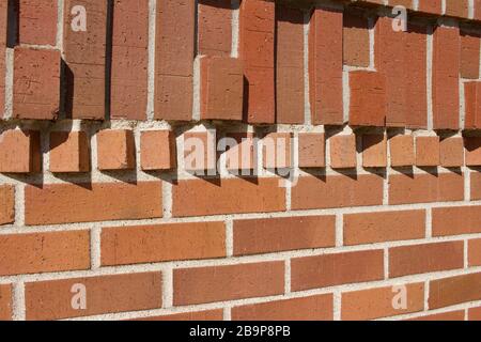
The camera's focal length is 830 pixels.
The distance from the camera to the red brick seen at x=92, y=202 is one hundred eleven centimetres.
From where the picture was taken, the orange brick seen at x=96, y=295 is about one hundred eleven centimetres away.
